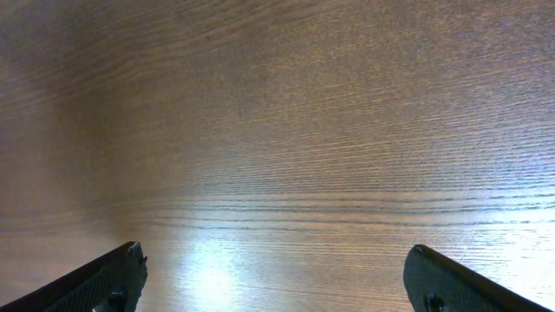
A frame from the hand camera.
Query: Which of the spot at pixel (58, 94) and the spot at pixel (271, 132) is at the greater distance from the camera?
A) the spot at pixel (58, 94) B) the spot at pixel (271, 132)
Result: A
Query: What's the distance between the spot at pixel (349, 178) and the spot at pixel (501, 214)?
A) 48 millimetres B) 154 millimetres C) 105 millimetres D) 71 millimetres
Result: C
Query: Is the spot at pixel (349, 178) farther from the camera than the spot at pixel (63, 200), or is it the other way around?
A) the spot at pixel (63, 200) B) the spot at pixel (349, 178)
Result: A
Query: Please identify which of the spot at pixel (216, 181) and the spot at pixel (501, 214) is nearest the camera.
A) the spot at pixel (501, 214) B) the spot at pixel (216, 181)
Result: A
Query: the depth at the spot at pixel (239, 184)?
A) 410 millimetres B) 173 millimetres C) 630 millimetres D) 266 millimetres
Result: D
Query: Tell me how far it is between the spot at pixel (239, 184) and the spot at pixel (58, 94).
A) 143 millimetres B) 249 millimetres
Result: B
